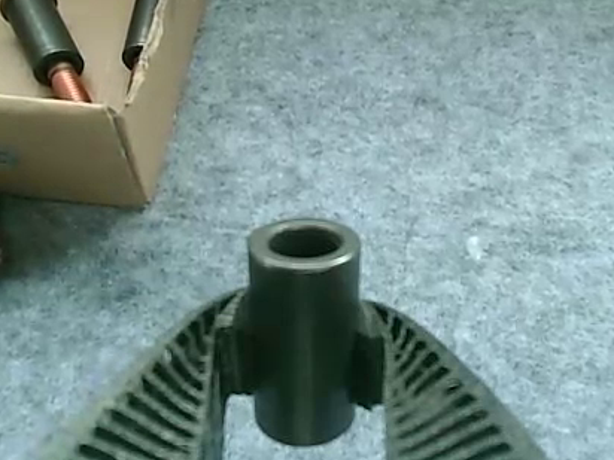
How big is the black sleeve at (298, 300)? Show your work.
Real span ≈ 3.8 cm
Endpoints: (298, 219), (298, 445)
Apparent span = 445 - 219 = 226 px
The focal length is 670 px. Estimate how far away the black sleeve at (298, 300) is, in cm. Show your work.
Distance = focal length · real span / apparent span = 670 · 3.8 / 226 = 11.3 cm
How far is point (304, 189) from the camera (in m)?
0.232
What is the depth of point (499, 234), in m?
0.225
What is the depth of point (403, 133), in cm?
24.6
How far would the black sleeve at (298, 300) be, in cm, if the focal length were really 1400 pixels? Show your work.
Distance = focal length · real span / apparent span = 1400 · 3.8 / 226 = 23.5 cm
